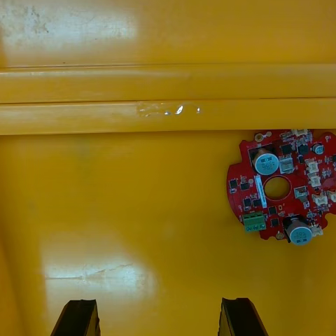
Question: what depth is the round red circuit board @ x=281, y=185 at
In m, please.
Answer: 0.211 m.

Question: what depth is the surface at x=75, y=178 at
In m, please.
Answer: 0.210 m.

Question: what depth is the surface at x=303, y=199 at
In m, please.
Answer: 0.208 m.

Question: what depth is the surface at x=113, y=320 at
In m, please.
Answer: 0.249 m.

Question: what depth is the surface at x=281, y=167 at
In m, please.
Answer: 0.202 m.

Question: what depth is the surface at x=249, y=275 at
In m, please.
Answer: 0.241 m.

